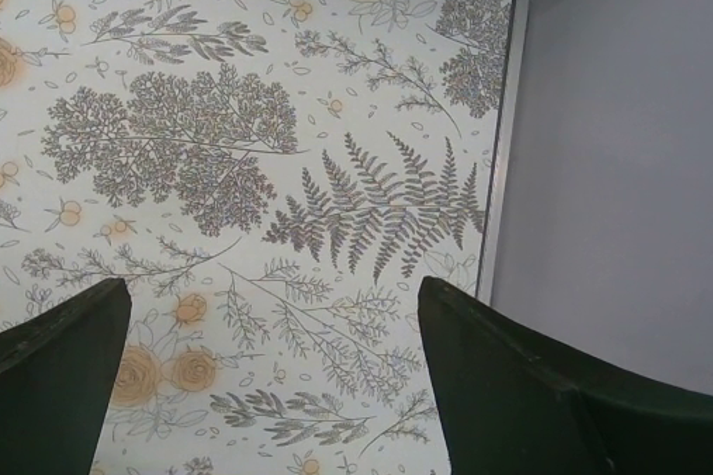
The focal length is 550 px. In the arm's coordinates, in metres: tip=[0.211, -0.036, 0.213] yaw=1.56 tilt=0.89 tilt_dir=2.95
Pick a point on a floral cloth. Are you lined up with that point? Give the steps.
Floral cloth: at (182, 89)
Where the gripper would land if lowered straight down: (208, 247)
Offset right in the image ≈ -0.017 m
Offset up in the image ≈ 0.098 m
Image right, in the arm's axes = (cos(yaw), sin(yaw)) = (cos(1.56), sin(1.56)) = (0.011, 1.000)
Image up, in the arm's axes = (-sin(yaw), cos(yaw)) = (-1.000, 0.011)
Move = offset right × image right + offset up × image up = -0.017 × (0.011, 1.000) + 0.098 × (-1.000, 0.011) = (-0.098, -0.016) m
Target = tip + move = (0.211, -0.036) + (-0.098, -0.016) = (0.113, -0.052) m
Length of the move = √((-0.098)² + (-0.016)²) = 0.099 m
Lined up (within 0.02 m)? 0.099 ≥ 0.02, so no
